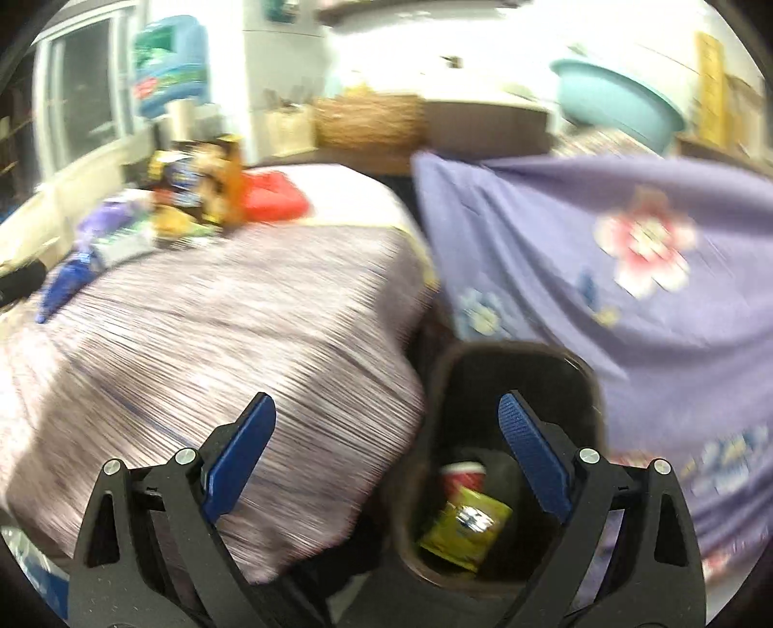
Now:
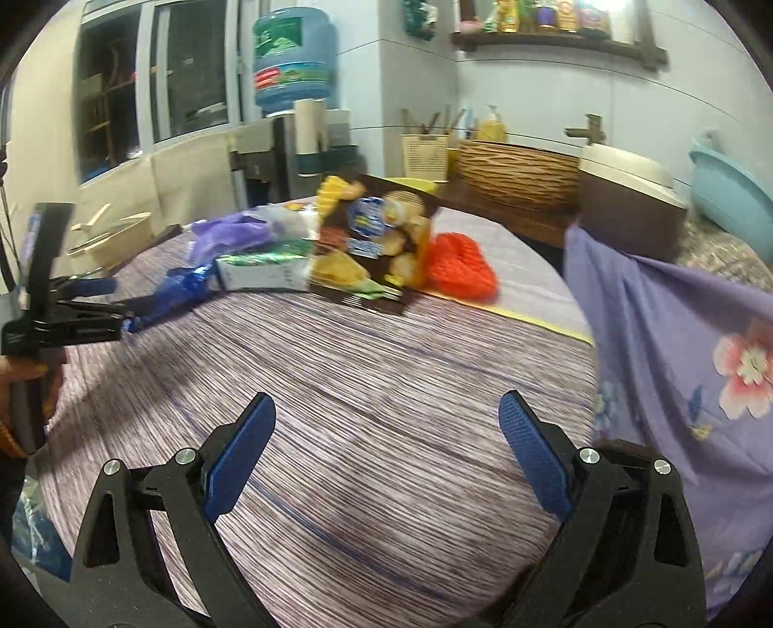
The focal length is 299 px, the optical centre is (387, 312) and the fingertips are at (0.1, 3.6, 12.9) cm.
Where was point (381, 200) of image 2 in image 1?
[189, 156]
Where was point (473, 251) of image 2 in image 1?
[281, 181]
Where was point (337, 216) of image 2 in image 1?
[162, 179]
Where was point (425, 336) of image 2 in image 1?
[233, 253]
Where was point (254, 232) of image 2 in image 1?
[116, 213]
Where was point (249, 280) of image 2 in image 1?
[117, 254]
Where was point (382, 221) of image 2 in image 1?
[192, 172]
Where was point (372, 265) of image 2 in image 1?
[195, 211]
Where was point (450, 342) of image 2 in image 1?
[252, 252]
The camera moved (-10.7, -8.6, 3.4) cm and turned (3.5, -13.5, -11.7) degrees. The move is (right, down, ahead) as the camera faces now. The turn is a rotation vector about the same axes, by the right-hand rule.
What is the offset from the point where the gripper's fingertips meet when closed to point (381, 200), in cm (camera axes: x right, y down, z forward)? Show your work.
Match in image 1: (189, 156)
Lens distortion: too large to triangulate
Depth by eye ≈ 24.9 cm
Right of the camera ≈ -0.5 cm
Down from the camera ≈ -9.9 cm
From the fingertips = (right, down, depth) − fingertips = (-0.5, -9.9, 24.9) − (0.1, 3.6, 12.9) = (-0.6, -13.5, 12.0) cm
Is that point where the fingertips would close? no
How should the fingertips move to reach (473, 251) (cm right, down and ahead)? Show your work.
Match in image 1: (281, 181)
Lens distortion: too large to triangulate
Depth by eye ≈ 30.3 cm
Right of the camera ≈ 9.1 cm
Down from the camera ≈ -6.5 cm
From the fingertips = (right, down, depth) − fingertips = (9.1, -6.5, 30.3) − (0.1, 3.6, 12.9) = (9.0, -10.1, 17.4) cm
Is that point where the fingertips would close? no
